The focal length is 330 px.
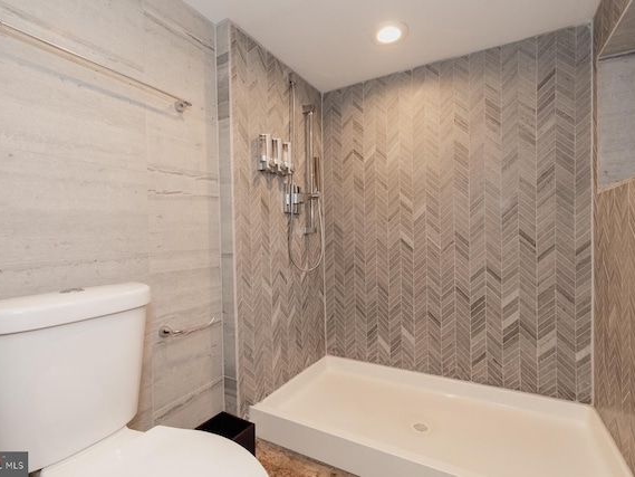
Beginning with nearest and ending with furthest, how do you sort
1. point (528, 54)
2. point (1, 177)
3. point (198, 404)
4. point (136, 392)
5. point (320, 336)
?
1. point (1, 177)
2. point (136, 392)
3. point (198, 404)
4. point (528, 54)
5. point (320, 336)

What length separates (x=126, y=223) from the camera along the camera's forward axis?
46.2 inches

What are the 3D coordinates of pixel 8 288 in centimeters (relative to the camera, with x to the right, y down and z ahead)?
(-84, 14, 89)

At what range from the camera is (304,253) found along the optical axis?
2.08 metres

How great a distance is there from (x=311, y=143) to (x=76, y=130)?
1284mm

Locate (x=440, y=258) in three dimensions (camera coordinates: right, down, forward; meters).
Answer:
(0.70, 0.12, 1.94)

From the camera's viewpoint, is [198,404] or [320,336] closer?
[198,404]

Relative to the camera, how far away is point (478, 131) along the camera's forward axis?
6.03ft

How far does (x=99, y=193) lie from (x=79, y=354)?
521mm

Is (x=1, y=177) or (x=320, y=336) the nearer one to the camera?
(x=1, y=177)

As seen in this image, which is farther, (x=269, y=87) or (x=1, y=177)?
(x=269, y=87)

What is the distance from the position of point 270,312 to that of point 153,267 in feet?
2.23

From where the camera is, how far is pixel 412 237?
2.01 metres

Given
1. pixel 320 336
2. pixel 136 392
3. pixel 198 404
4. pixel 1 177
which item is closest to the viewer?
pixel 1 177

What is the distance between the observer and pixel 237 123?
5.05 feet

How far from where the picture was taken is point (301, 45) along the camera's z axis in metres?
1.73

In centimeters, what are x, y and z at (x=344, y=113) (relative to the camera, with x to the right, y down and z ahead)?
(17, -82, 220)

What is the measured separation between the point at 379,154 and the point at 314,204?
51 centimetres

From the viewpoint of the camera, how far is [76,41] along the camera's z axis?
1.03 meters

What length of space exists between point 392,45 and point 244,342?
5.49ft

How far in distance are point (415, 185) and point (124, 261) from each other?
5.11 feet

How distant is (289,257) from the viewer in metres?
1.93

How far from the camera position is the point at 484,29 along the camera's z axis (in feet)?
5.41
